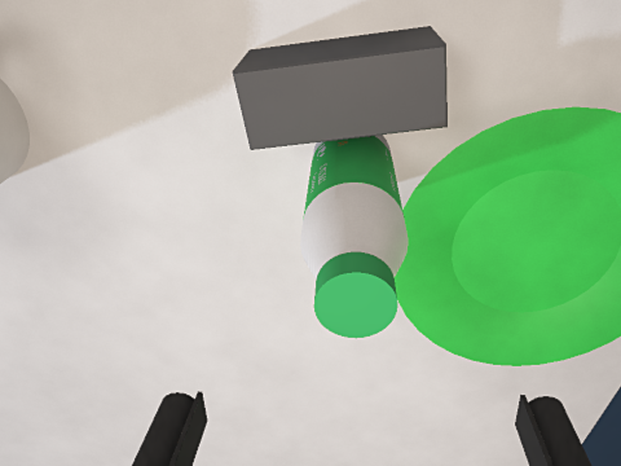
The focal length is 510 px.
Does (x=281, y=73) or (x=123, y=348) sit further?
(x=123, y=348)

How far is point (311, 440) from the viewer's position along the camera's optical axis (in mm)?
430

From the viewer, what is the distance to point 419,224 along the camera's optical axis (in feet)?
0.99

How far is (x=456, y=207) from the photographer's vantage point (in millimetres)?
299

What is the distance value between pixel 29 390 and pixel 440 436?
335 millimetres

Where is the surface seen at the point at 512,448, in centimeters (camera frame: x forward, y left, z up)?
(42.2, -17.3, -18.4)

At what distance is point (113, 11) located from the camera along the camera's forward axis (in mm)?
263

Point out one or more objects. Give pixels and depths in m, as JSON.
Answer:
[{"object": "plate", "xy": [549, 236], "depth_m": 0.309}, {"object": "block", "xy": [343, 88], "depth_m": 0.226}, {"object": "bottle", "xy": [353, 234], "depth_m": 0.191}]

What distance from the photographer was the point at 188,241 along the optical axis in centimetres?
33.2

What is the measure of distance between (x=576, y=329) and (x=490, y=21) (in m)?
0.21

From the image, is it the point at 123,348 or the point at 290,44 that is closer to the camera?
the point at 290,44

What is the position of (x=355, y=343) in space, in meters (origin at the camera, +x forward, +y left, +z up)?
(0.370, -0.033, -0.081)

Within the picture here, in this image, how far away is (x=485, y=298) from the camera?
33.7 cm

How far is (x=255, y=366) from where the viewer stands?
388mm

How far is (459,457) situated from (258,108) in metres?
0.36

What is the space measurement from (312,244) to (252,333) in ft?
0.61

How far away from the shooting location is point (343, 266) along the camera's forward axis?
177 mm
